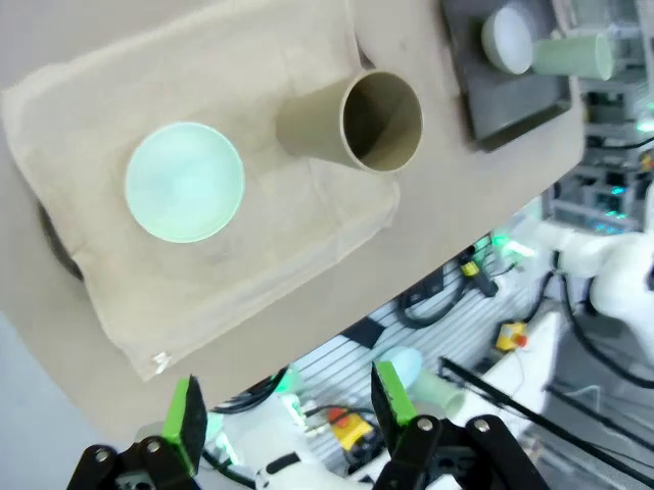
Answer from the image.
Is the surface at (x=204, y=93) or the surface at (x=595, y=191) the nearer one? The surface at (x=204, y=93) sits closer.
Which object lies further away from the lens, the surface at (x=607, y=385) or the surface at (x=53, y=40)? The surface at (x=607, y=385) sits farther back.
So how far away from us is the surface at (x=595, y=299) in this picture? It's 0.654 metres away.
